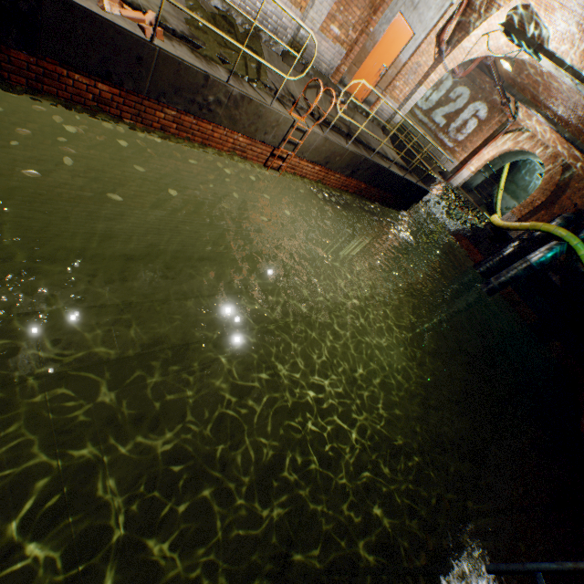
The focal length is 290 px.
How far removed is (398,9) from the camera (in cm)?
750

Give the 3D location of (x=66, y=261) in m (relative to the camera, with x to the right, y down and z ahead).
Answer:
(-4.77, -0.65, 6.17)

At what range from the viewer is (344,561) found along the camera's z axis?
6414 millimetres

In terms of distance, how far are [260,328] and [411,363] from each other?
851 centimetres

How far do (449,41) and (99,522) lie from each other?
14778 mm

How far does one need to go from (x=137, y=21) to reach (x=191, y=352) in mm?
6300

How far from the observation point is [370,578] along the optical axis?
6.32m

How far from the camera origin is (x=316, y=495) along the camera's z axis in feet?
23.4

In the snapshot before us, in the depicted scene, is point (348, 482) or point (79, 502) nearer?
point (79, 502)

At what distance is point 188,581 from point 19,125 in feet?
25.1

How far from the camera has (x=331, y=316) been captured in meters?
12.0

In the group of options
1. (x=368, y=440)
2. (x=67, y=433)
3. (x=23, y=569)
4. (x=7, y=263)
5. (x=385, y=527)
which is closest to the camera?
(x=23, y=569)

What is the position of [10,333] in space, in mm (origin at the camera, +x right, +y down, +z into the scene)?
(-5122, 755, 5312)

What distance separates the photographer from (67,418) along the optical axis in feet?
17.2

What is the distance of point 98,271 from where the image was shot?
6.55 m

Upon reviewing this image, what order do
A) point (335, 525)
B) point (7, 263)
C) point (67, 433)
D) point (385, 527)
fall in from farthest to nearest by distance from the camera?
1. point (385, 527)
2. point (335, 525)
3. point (7, 263)
4. point (67, 433)

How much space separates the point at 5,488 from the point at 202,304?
4949 mm

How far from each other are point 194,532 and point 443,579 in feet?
19.0

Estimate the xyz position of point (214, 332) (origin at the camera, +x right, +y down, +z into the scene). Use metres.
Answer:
(-2.12, 1.12, 8.05)

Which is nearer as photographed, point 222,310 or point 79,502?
point 79,502

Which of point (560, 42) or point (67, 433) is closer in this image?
point (67, 433)

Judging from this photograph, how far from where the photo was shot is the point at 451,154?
17.9m

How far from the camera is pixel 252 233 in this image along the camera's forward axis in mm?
8906
